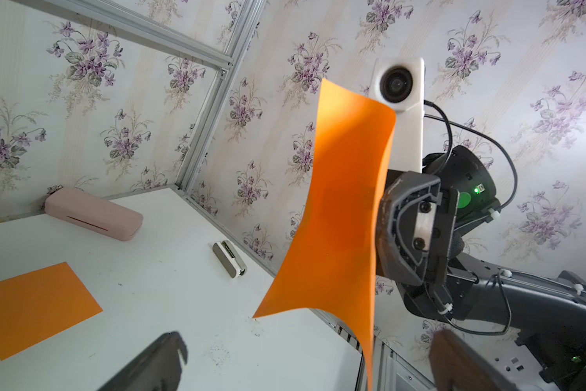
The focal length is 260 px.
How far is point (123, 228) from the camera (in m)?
0.56
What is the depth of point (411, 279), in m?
0.17
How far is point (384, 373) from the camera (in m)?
0.67
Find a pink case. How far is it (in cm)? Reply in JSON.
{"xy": [71, 205], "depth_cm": 53.8}
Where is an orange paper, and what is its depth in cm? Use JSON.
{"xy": [32, 305], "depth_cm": 39.8}
